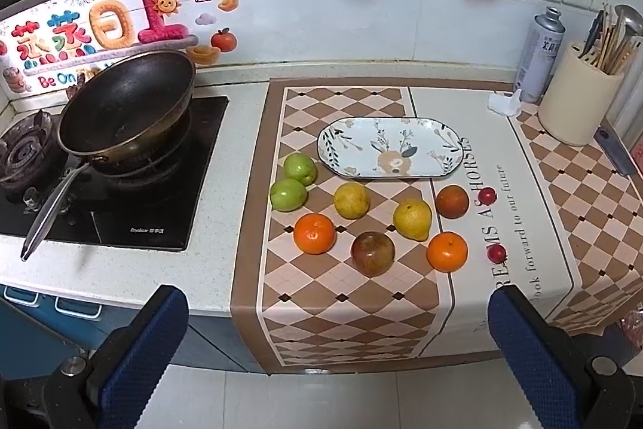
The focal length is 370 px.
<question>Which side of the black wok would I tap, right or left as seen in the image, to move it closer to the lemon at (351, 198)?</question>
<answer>Left.</answer>
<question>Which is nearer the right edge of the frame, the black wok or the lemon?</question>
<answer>The lemon.</answer>
